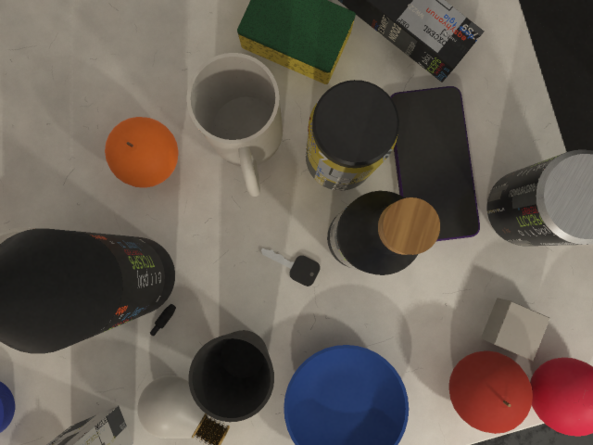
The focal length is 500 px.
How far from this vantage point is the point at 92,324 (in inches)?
12.09

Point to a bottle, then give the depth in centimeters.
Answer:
(378, 232), 28.1 centimeters

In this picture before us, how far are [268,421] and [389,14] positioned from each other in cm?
40.1

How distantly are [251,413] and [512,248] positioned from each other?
29.3cm

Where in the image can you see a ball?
[564,395]

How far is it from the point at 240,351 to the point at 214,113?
0.231 m

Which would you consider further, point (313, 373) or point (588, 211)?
point (313, 373)

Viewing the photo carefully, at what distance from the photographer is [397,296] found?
19.36 inches

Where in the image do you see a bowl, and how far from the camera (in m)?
(346, 400), 0.482 m

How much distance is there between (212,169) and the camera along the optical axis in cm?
49.9

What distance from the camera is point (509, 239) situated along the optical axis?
480 millimetres

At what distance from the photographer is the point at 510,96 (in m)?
0.503

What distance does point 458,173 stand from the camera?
490 millimetres

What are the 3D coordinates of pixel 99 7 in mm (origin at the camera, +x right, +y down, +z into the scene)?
(-198, -216, 508)

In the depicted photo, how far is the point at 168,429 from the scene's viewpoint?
1.429ft

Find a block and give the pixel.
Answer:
(515, 328)

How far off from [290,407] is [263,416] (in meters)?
0.038

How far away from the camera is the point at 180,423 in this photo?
1.437ft

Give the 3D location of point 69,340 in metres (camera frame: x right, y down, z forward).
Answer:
(-0.135, 0.070, 0.300)

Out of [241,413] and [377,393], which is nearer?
[241,413]

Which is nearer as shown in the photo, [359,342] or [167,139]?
[167,139]
